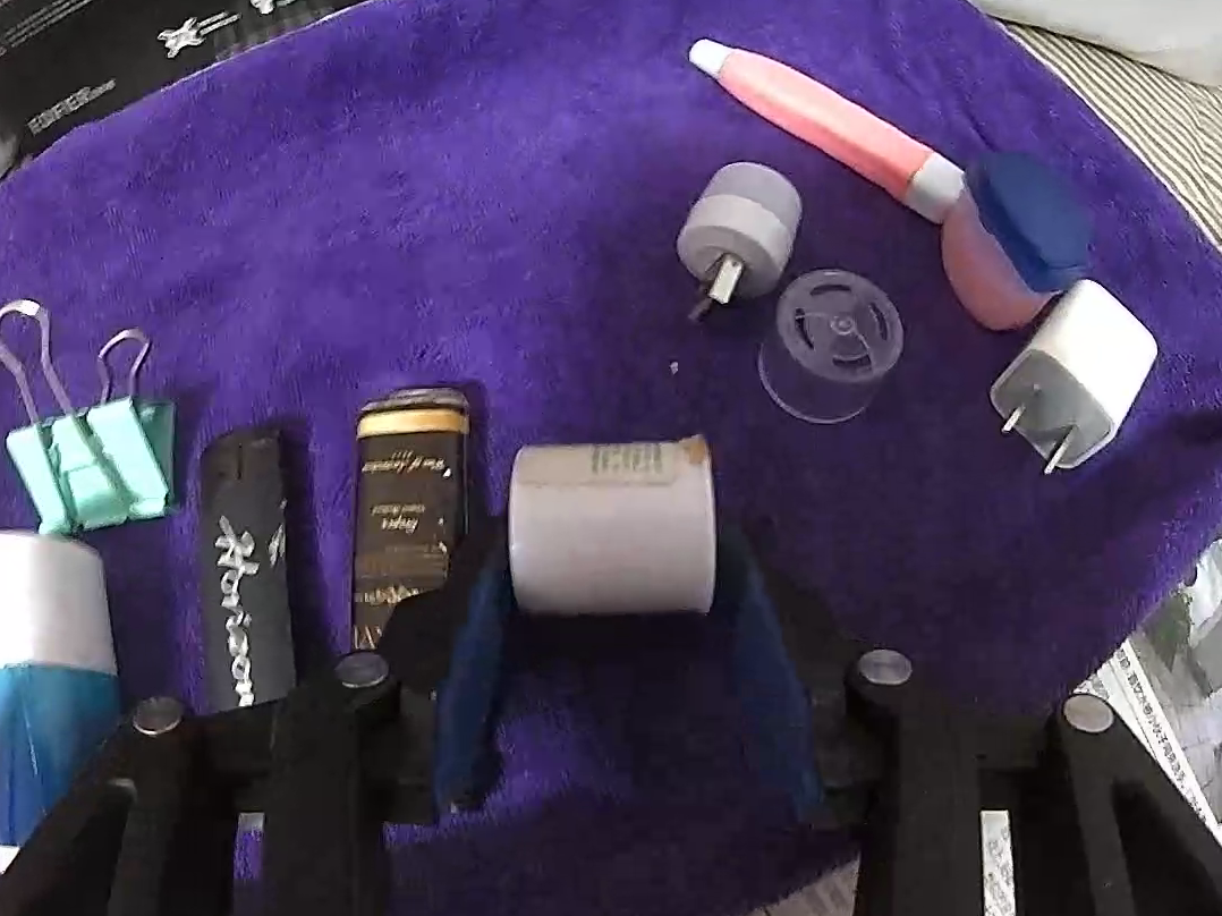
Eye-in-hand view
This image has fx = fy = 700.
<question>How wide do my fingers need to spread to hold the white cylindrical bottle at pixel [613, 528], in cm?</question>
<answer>About 3.1 cm, judging by the image.</answer>
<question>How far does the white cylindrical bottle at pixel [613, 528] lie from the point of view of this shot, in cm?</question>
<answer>It's roughly 10.2 cm from the lens.</answer>
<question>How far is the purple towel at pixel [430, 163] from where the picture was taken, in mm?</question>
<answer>176 mm or so.</answer>
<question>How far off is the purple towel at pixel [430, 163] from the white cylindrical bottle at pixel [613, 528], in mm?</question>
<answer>~118 mm</answer>
